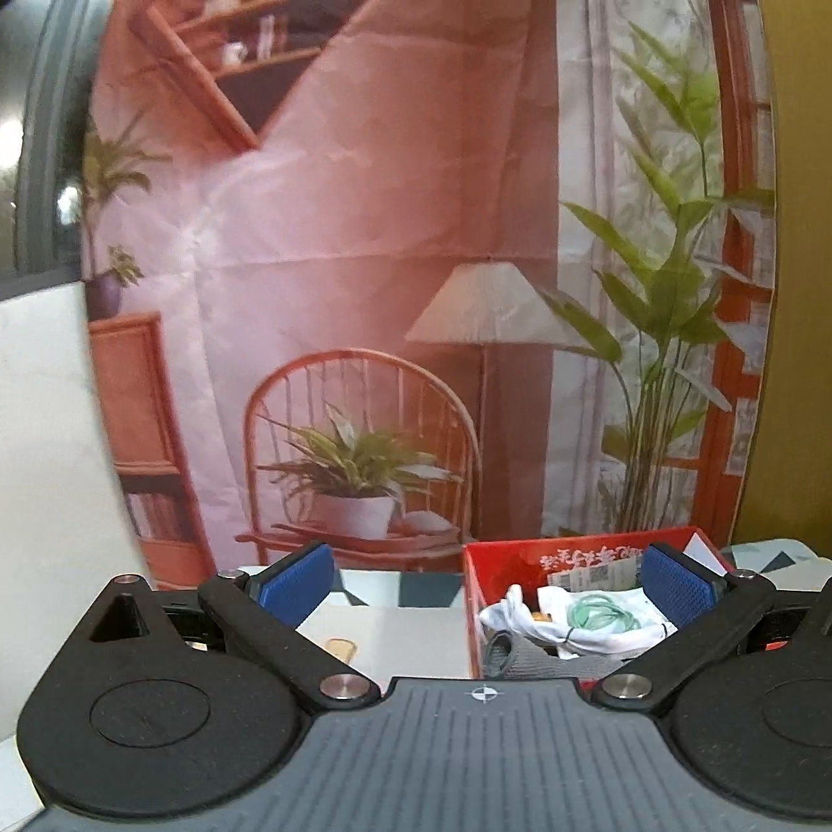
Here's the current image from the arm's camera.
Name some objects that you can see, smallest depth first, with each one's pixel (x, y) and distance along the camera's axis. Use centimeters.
gray rolled cloth: [508, 655], 38.7 cm
white cloth: [511, 613], 45.6 cm
green coiled cable: [595, 611], 51.3 cm
red cardboard box: [490, 568], 55.6 cm

